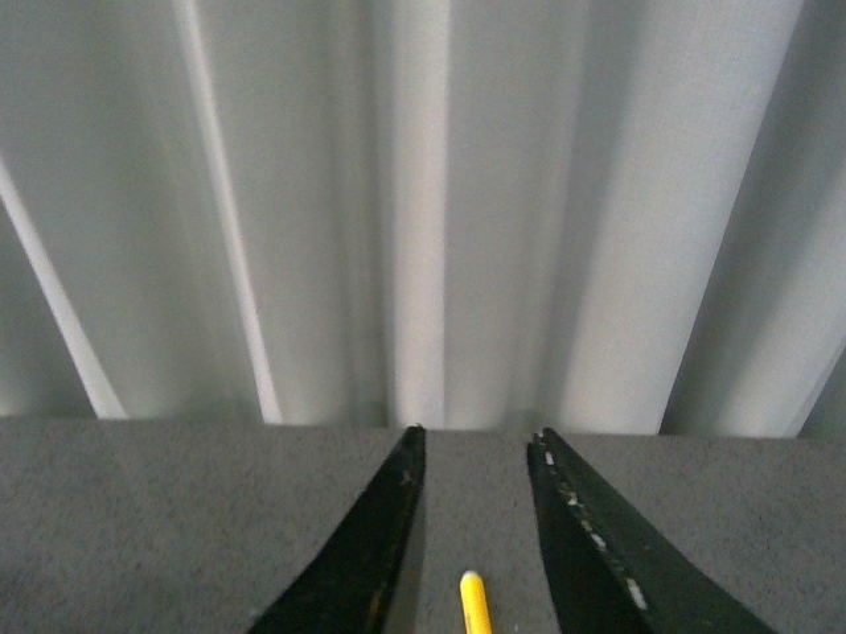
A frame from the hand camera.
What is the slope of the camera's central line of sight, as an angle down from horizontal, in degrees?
30
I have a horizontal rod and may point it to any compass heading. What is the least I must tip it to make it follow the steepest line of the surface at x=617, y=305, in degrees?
85
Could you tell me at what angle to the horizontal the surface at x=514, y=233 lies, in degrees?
86
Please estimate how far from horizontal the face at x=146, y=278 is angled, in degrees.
87
